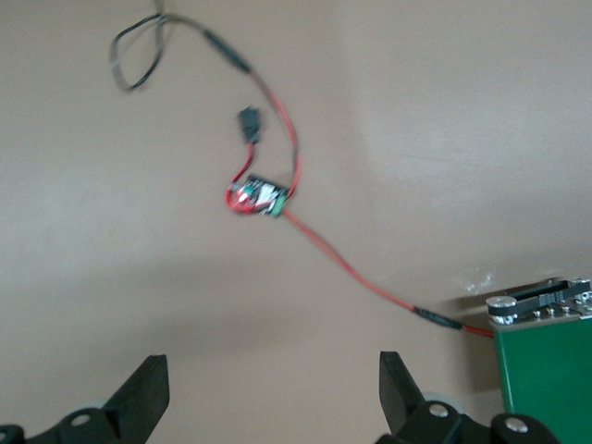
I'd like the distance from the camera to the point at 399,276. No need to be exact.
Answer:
In camera coordinates, the point at 399,276 has a depth of 417 mm.
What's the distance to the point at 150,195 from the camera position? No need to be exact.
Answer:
The image puts the point at 150,195 at a depth of 413 mm.
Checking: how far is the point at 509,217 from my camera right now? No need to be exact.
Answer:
The image puts the point at 509,217 at a depth of 413 mm.
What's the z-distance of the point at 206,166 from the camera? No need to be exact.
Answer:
The distance between the lens and the point at 206,166 is 411 mm.
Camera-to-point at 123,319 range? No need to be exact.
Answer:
The distance from the camera to the point at 123,319 is 420 mm.
